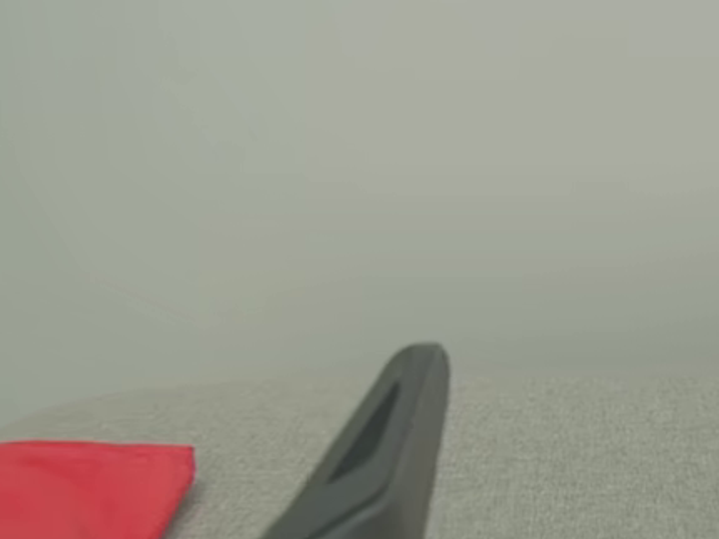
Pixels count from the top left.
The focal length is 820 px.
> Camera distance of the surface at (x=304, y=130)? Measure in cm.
Roughly 75.4 cm
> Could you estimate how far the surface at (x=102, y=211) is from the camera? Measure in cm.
Roughly 84.2 cm
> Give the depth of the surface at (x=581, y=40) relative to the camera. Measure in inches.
Roughly 25.7 in
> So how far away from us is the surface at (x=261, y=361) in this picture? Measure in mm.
Roughly 854 mm
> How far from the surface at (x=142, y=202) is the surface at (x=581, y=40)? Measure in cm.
Roughly 41.9 cm
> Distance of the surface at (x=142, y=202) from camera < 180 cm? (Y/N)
Y
